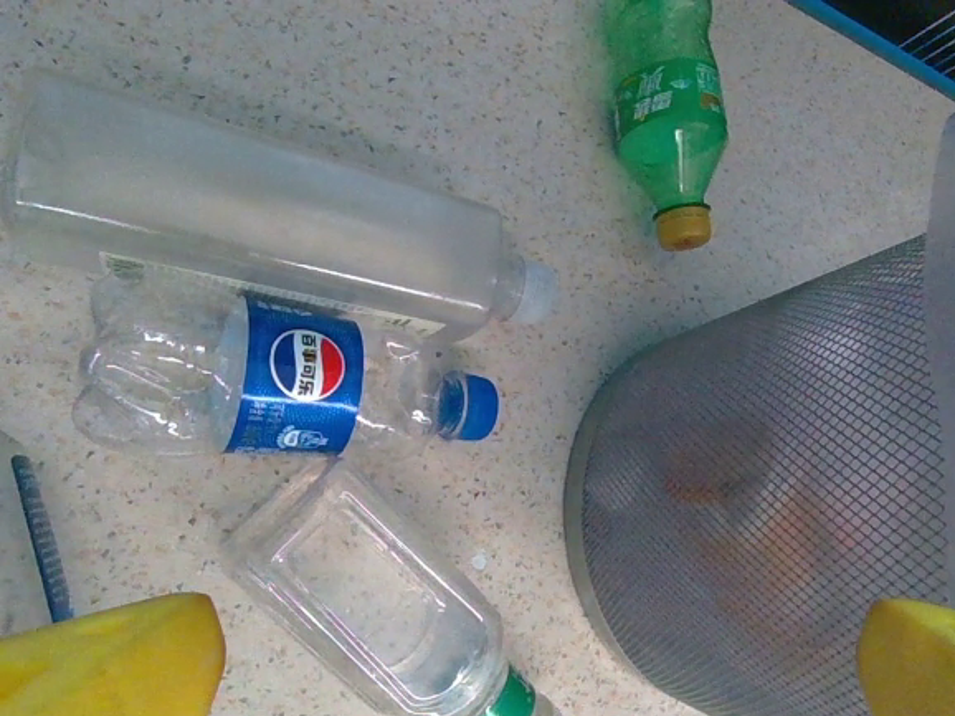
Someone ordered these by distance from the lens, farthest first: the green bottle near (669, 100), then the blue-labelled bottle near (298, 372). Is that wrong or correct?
correct

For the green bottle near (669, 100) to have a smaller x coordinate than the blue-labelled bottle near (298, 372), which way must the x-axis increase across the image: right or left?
left

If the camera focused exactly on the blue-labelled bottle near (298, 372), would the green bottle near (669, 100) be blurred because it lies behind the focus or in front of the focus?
behind the focus

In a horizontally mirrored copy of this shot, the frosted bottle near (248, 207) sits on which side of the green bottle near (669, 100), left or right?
right

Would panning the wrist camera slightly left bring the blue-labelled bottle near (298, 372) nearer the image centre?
yes

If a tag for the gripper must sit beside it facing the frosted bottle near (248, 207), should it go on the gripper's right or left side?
left

